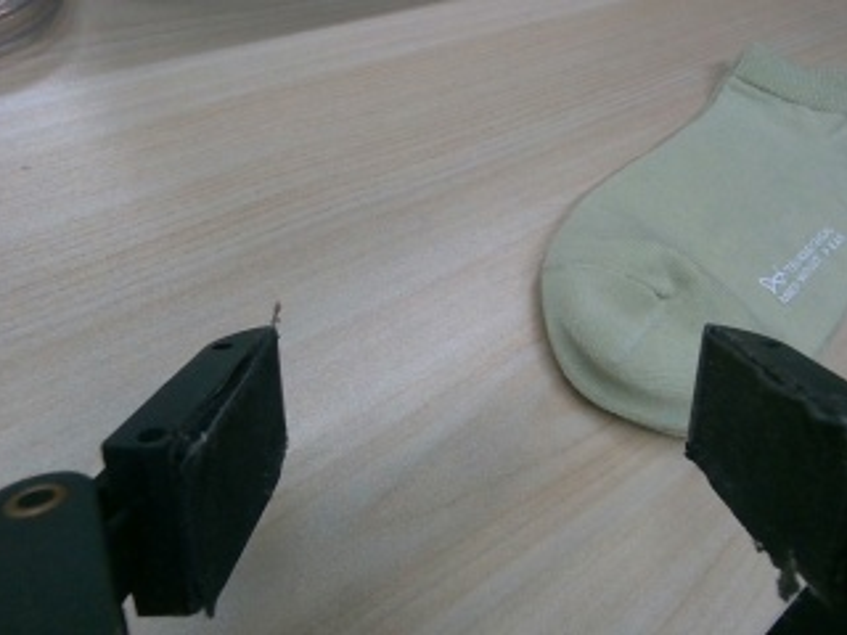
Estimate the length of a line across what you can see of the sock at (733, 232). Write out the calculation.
Physical span ≈ 8.0 cm
Opposite edges: (653, 152), (833, 331)
Span in the image = √((833 - 653)² + (331 - 152)²) = 254 px
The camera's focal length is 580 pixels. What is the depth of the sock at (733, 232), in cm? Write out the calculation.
Distance = focal length · physical span / span in the image = 580 · 8.0 / 254 = 18.3 cm
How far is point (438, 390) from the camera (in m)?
0.13
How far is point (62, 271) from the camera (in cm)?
12.8
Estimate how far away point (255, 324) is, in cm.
13.2
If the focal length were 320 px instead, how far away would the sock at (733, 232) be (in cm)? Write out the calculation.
Distance = focal length · physical span / span in the image = 320 · 8.0 / 254 = 10.1 cm
